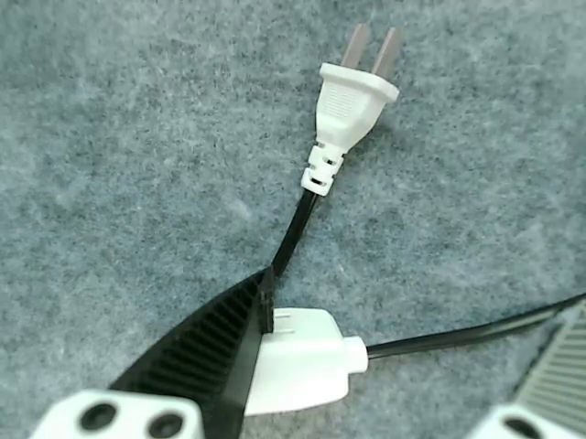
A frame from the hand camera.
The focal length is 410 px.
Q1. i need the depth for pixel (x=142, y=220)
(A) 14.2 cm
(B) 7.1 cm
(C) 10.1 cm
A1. A

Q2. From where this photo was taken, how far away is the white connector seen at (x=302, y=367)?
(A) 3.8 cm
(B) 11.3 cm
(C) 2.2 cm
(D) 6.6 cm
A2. B

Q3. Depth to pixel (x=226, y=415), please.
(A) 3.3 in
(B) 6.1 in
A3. A

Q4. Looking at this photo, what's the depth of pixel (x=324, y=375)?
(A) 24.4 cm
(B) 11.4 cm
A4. B

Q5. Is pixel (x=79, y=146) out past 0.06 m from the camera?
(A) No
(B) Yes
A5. B

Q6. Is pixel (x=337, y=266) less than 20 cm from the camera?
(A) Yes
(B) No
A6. A

